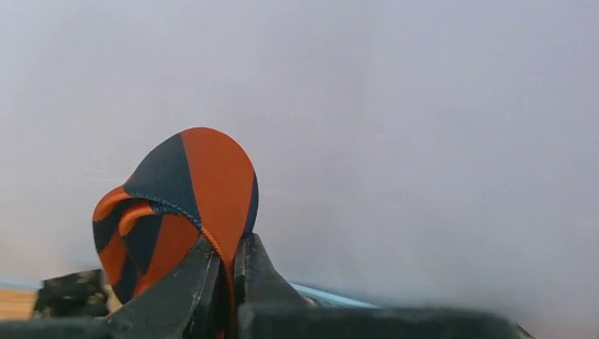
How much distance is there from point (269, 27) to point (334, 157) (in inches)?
4.72

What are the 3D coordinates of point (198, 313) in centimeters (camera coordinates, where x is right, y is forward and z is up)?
(-1.8, 8.0, -2.6)

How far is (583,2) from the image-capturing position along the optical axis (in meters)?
0.276

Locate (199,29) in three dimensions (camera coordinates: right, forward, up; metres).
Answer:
(-0.067, 0.305, 0.093)

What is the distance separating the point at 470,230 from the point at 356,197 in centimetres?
10.7

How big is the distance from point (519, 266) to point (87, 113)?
0.414 metres

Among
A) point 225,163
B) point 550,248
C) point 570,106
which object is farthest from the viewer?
point 550,248

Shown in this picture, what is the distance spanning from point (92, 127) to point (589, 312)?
1.714ft

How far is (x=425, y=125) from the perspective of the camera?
34.4 centimetres

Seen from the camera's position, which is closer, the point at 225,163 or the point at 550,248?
the point at 225,163

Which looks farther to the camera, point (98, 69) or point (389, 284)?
point (389, 284)

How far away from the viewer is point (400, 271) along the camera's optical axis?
1.589 ft

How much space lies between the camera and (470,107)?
330 millimetres

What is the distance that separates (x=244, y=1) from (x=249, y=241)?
7.92 inches

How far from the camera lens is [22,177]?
0.436 metres

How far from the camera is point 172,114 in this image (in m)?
0.358

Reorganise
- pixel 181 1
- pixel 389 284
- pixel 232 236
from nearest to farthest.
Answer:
pixel 232 236, pixel 181 1, pixel 389 284

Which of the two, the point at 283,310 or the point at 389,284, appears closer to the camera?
the point at 283,310

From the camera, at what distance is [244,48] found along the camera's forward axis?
1.025ft

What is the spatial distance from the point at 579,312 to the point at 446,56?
1.169ft

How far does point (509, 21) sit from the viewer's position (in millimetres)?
286

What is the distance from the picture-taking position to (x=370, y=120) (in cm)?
34.5

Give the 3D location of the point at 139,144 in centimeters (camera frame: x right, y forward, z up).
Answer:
(-13.7, 38.5, 2.2)
